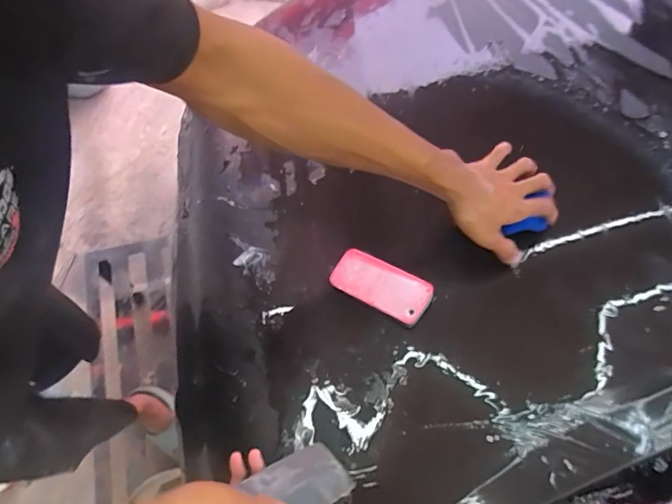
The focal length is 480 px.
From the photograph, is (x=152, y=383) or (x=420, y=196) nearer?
(x=420, y=196)

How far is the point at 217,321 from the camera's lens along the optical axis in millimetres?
630

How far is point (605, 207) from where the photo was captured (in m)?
0.672

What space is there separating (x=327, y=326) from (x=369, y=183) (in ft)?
0.715

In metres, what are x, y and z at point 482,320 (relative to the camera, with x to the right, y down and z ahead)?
(0.189, 0.089, 0.620)

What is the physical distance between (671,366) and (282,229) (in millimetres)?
482

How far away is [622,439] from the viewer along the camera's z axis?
49.0 cm

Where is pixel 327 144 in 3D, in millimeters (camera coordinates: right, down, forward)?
(-7, -93, 414)

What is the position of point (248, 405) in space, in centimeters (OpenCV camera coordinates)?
(-10.2, 17.7, 55.2)

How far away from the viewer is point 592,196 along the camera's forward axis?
0.686m

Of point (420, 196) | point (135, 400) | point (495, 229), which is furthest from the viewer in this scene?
point (135, 400)

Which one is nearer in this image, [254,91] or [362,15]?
[254,91]

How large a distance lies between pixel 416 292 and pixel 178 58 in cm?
36.8

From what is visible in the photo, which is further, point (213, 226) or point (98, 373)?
point (98, 373)

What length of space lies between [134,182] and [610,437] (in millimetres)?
2062

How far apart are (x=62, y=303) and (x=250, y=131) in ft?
1.794

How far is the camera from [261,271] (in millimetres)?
629

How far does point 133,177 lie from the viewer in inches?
83.28

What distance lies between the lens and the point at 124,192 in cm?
209.5

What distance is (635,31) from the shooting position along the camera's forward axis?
2.516 ft

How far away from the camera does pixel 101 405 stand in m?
1.017

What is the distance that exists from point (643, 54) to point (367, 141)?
545 mm

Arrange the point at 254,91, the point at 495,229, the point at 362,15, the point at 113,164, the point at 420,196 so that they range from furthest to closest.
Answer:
the point at 113,164
the point at 362,15
the point at 420,196
the point at 495,229
the point at 254,91
